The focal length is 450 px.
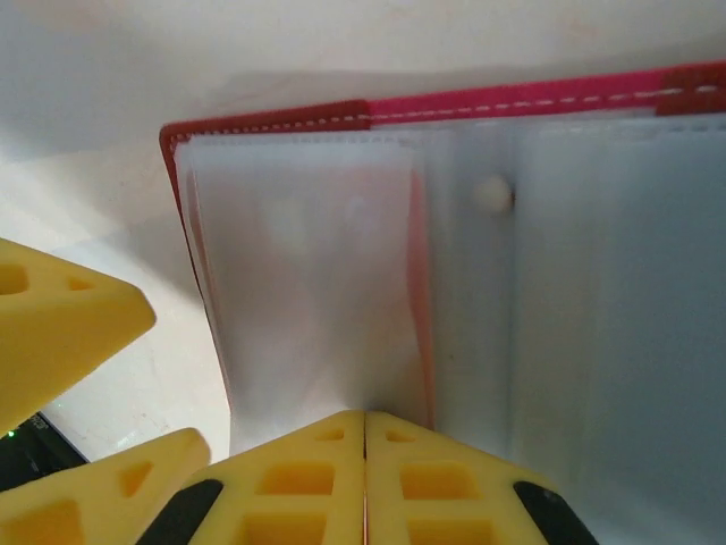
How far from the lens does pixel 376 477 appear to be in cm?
6.5

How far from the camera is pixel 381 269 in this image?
8.5 centimetres

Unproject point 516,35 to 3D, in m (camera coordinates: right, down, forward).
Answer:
(0.022, -0.034, 0.063)

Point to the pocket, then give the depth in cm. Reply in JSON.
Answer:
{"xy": [306, 284], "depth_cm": 9.5}

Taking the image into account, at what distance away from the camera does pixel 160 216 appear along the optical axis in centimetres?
13.4

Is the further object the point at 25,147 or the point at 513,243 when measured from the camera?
the point at 25,147

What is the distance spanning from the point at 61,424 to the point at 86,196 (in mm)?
233

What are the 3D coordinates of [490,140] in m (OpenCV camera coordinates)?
(0.020, -0.020, 0.068)

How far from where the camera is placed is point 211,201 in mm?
101

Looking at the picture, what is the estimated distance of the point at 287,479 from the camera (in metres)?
0.072

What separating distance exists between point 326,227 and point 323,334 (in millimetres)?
25

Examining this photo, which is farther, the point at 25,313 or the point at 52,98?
the point at 52,98

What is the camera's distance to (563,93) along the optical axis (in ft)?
0.202

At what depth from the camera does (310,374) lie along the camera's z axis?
0.345 ft

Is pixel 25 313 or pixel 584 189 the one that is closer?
pixel 584 189

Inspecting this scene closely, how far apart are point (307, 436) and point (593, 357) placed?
0.049 metres

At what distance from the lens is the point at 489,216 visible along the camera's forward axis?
0.238ft
